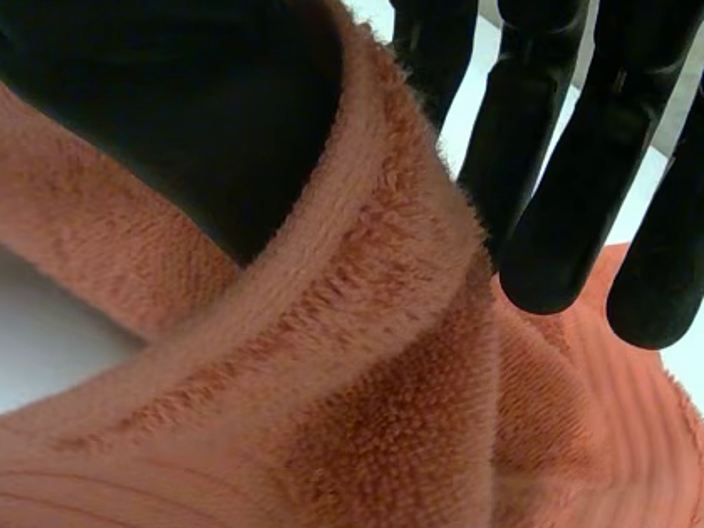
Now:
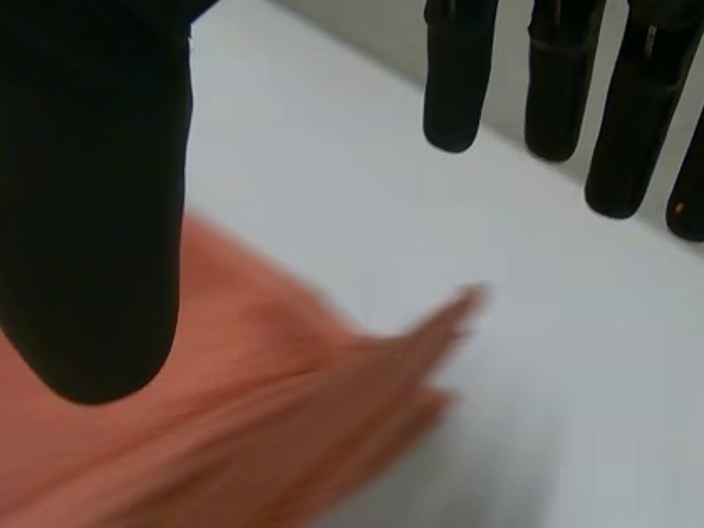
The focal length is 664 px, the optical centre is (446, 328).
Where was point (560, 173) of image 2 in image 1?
out of view
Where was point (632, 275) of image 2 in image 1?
out of view
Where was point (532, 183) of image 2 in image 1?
out of view
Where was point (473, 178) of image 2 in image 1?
out of view
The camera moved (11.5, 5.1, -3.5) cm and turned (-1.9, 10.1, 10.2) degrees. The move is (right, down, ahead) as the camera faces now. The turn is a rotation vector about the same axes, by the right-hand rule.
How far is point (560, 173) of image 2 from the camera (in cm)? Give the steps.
In image 1: out of view, so can't triangulate
Depth by eye ≈ 68.1 cm
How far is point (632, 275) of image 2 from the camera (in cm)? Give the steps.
In image 1: out of view, so can't triangulate
Depth by eye ≈ 57.4 cm
